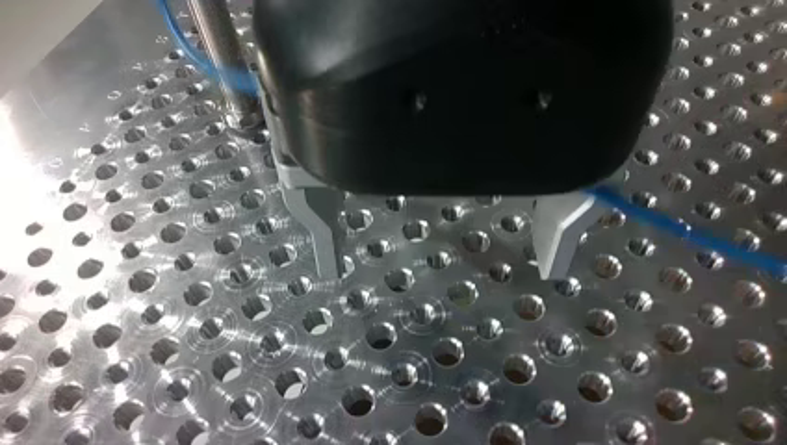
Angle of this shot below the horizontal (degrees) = 52°
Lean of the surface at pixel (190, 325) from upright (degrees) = 90°
